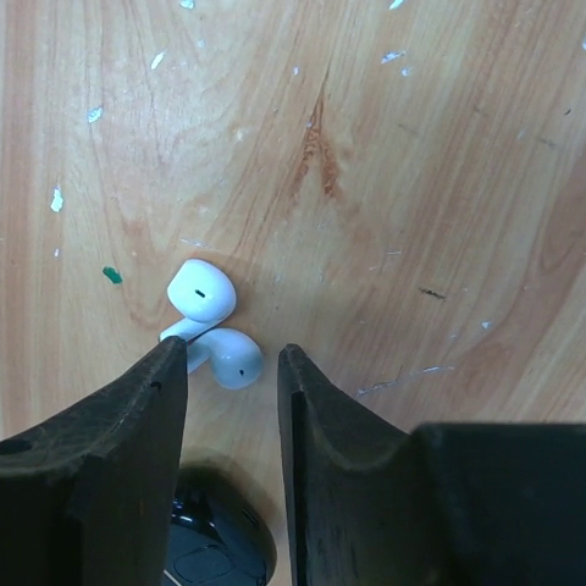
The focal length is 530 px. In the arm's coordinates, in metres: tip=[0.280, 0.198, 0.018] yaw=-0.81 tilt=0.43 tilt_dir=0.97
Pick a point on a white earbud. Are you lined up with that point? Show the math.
White earbud: pixel (222, 347)
Going straight down, the gripper lands at: (230, 352)
Error right in the picture ≈ -0.002 m
Error up in the picture ≈ 0.001 m
Picture right, in the arm's axes = (cos(yaw), sin(yaw)) = (cos(-0.81), sin(-0.81)) = (0.689, -0.724)
Picture up, in the arm's axes = (-sin(yaw), cos(yaw)) = (0.724, 0.689)
Move = error right × picture right + error up × picture up = -0.002 × (0.689, -0.724) + 0.001 × (0.724, 0.689) = (-0.001, 0.002) m
Target = tip + move = (0.280, 0.198) + (-0.001, 0.002) = (0.279, 0.200) m
Length of the move = √((-0.001)² + 0.002²) = 0.002 m
Lined up (within 0.02 m)? 0.002 < 0.02, so yes
